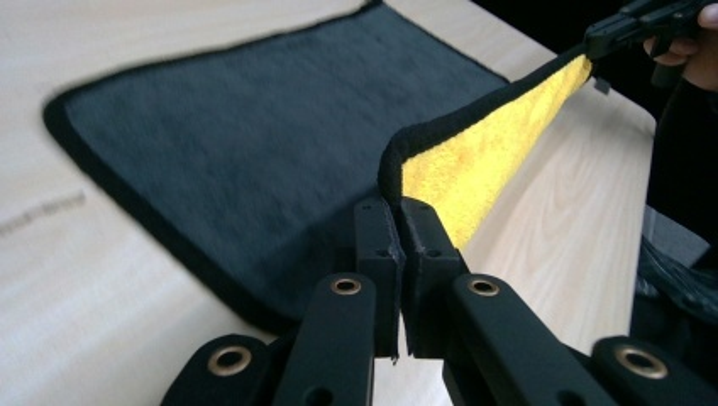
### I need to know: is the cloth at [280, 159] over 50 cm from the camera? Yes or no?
No

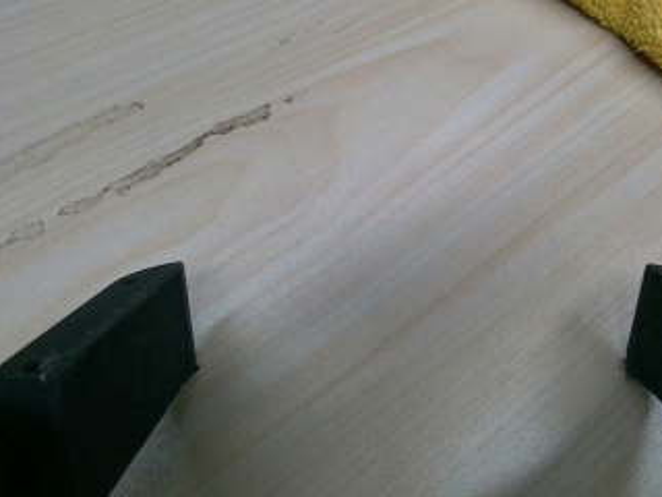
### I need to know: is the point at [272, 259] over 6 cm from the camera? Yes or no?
Yes

